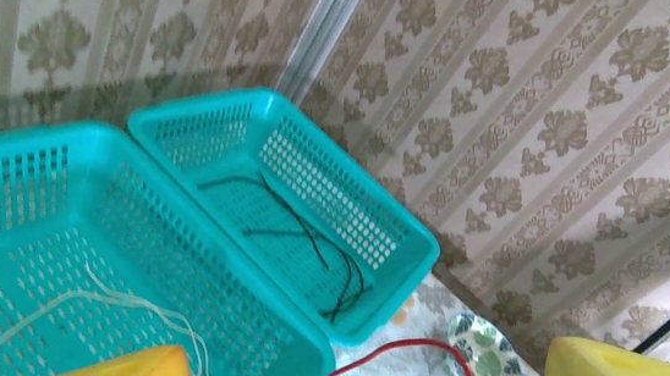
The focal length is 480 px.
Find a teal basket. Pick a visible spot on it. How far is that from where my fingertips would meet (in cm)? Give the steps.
Where the fingertips would meet: pixel (367, 365), depth ≈ 9.4 cm
Teal basket: pixel (318, 224), depth ≈ 70.4 cm
Forward = object depth − fingertip depth = 70.4 − 9.4 = 61.0 cm
Right of the fingertips ≈ -6.1 cm
Down from the fingertips ≈ 1.4 cm
Total distance = √(forward² + right² + down²) = √(61.0² + (-6.1)² + 1.4²) = 61.3 cm
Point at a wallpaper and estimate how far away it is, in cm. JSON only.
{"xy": [532, 75], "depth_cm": 66.9}
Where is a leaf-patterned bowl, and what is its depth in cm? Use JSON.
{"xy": [494, 361], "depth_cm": 65.7}
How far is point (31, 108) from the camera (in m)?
0.481
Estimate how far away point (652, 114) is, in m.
0.612
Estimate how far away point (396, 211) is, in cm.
66.2
